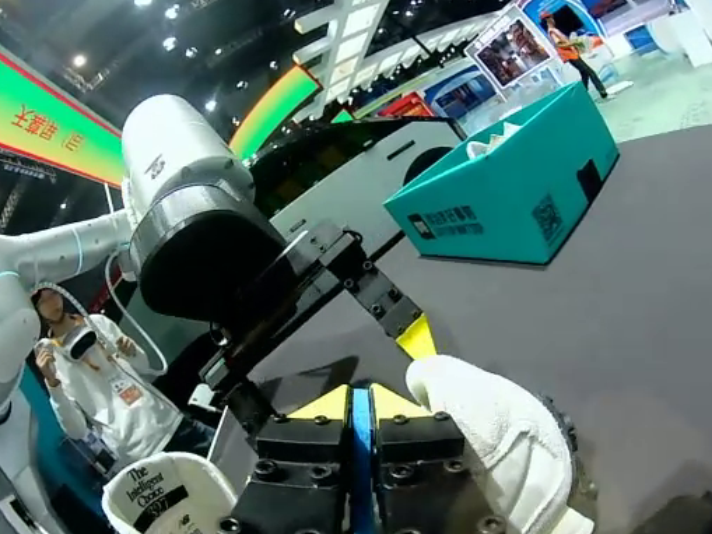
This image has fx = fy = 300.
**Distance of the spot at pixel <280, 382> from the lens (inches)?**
~22.7 inches

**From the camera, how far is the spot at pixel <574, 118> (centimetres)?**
~28.4 centimetres

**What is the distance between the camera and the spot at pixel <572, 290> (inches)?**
~8.7 inches

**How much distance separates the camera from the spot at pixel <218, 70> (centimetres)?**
~484.1 centimetres

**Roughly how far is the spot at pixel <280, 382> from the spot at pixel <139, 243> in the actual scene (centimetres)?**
~53.4 centimetres

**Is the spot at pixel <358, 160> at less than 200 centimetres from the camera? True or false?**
False

